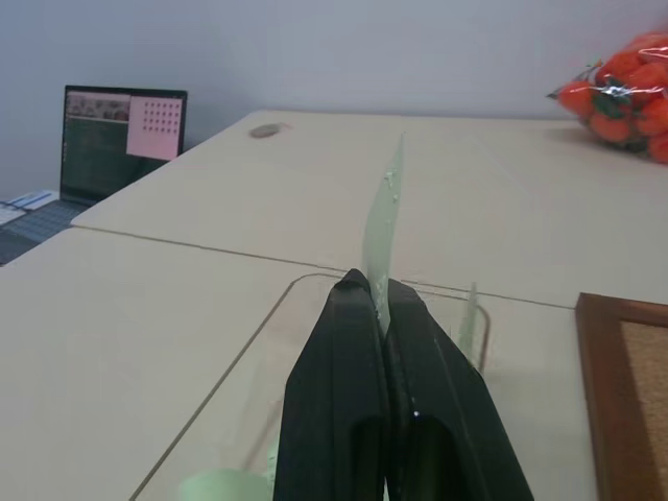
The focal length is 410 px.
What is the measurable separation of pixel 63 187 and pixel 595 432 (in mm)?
950

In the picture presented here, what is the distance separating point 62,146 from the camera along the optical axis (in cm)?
80.8

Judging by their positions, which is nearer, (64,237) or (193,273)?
(193,273)

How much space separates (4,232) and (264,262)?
25.37 inches

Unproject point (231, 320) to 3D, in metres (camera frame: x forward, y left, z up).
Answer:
(0.262, 0.067, -0.043)

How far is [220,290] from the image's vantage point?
289 mm

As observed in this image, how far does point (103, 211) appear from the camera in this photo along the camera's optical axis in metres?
0.417

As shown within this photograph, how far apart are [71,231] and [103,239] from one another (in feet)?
0.152

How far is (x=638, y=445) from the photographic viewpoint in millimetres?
167

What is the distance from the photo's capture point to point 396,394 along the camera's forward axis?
6.1 cm

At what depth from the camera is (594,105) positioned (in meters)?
0.423

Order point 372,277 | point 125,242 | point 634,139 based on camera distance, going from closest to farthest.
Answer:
point 372,277 → point 125,242 → point 634,139

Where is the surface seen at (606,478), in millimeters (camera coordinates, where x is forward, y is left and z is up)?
(155, -103, -86)

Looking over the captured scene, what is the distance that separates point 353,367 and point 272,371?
0.173 meters

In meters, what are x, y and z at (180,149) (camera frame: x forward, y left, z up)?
(0.689, 0.263, 0.176)

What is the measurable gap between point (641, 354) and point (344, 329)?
20.8 centimetres

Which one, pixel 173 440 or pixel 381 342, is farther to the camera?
pixel 173 440

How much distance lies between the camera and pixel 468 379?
0.064 meters

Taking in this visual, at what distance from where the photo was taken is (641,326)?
8.70 inches

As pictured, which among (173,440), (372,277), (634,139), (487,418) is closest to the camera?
(487,418)

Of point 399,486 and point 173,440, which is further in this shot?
point 173,440

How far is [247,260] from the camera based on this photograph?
321mm

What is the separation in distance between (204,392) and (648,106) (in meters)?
0.465
